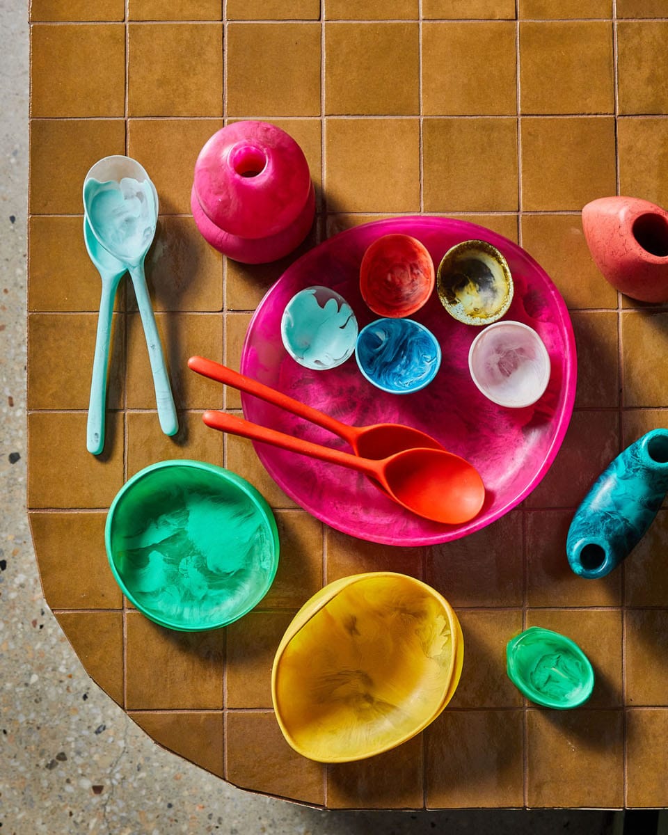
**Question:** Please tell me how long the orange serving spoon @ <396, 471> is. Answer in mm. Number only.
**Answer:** 287

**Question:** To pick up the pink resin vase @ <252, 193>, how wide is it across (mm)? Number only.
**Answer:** 112

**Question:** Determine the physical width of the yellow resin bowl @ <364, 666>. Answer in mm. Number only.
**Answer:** 204

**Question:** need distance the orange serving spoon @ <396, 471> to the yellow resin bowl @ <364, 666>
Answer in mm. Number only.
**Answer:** 198

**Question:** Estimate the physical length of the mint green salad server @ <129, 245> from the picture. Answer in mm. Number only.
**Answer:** 282

